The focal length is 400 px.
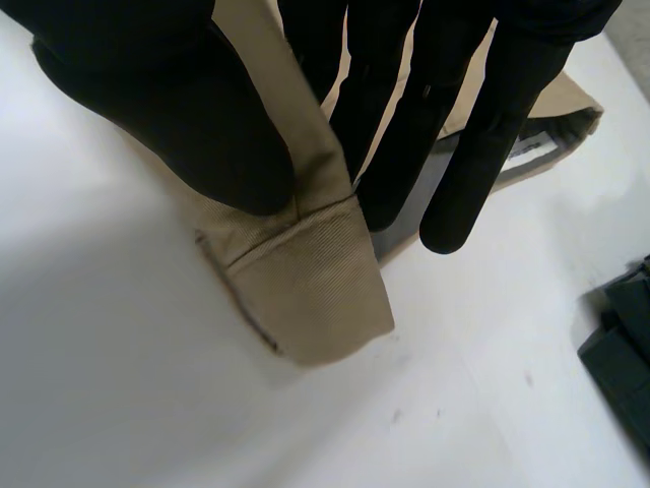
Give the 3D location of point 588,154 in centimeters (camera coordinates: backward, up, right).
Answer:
(-36.7, 8.0, 24.7)

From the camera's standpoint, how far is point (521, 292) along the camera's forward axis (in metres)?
0.25

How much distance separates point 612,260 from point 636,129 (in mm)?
247

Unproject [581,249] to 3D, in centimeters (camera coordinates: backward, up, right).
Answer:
(-30.0, -0.7, 19.7)

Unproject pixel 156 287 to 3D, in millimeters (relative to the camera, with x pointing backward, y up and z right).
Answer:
(-149, -17, -61)

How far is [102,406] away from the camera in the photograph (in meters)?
0.13

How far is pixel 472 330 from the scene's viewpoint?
8.52 inches

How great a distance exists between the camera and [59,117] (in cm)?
15.3

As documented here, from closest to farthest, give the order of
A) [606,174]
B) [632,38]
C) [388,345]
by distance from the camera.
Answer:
[388,345] < [606,174] < [632,38]

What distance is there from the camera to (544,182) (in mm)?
308

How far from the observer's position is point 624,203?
1.206 ft

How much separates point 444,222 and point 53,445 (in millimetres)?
138

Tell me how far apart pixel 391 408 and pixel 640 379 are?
0.557 feet

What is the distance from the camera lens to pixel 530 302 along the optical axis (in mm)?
249

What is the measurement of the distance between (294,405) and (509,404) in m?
0.12

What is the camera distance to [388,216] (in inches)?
5.48

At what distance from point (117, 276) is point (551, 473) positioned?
0.764ft

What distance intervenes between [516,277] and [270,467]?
0.19m

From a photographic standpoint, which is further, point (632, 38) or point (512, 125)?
point (632, 38)

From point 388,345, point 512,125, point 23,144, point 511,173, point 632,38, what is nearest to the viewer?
point 512,125

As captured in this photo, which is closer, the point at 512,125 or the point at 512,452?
the point at 512,125

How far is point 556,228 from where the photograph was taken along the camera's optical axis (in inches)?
11.54
